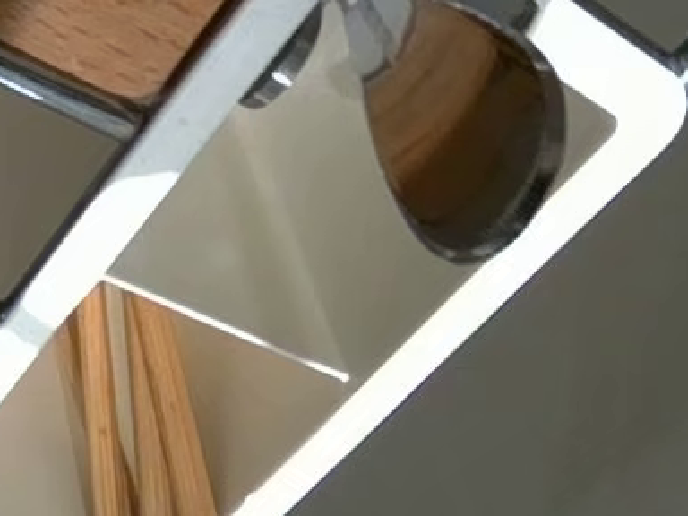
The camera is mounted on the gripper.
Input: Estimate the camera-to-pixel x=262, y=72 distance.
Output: The z-distance from the camera to pixel x=262, y=72 is 17.2 centimeters.
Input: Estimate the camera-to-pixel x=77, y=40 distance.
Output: The z-distance from the camera to pixel x=77, y=40 is 16.7 centimeters.
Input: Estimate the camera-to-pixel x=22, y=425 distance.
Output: The z-distance from the camera to pixel x=22, y=425 is 24.5 centimeters.
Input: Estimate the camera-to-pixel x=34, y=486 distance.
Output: The z-distance from the camera to pixel x=34, y=486 is 24.1 centimeters.
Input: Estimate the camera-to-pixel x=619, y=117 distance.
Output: The z-distance from the camera to pixel x=619, y=117 is 19.7 centimeters.
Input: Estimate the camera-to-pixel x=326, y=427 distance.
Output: The z-distance from the camera to pixel x=326, y=427 is 23.3 centimeters.
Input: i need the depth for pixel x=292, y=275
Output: The distance between the lens and pixel x=292, y=275 is 23.7 centimeters.
